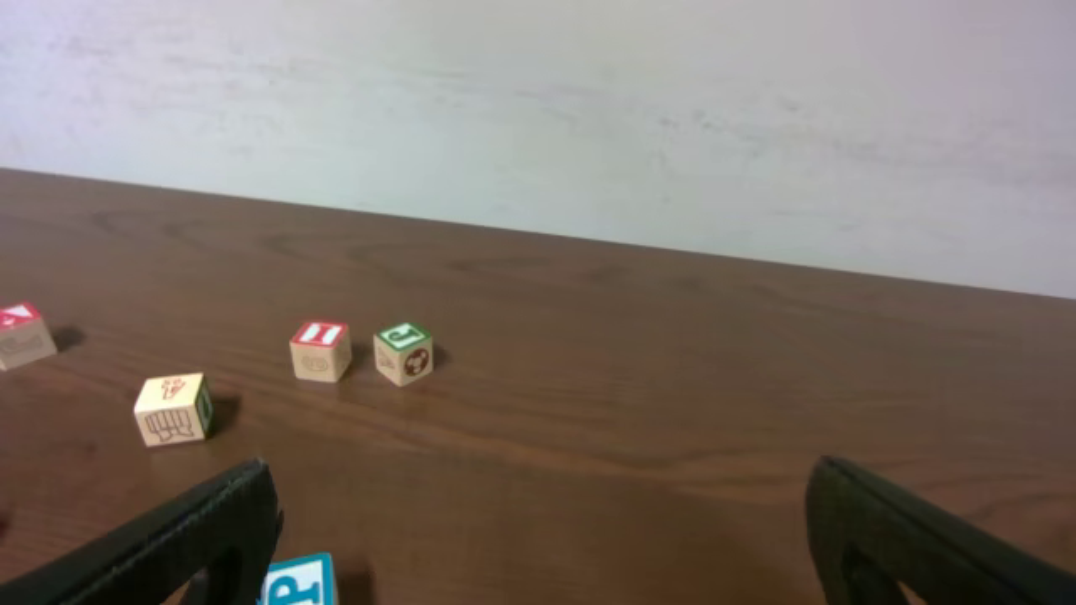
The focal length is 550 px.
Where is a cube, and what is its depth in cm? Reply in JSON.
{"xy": [406, 341], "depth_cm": 37.3}
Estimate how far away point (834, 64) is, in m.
0.529
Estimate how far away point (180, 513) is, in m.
0.073
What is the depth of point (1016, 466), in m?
0.358
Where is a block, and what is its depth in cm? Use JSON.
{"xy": [320, 341], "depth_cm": 36.5}
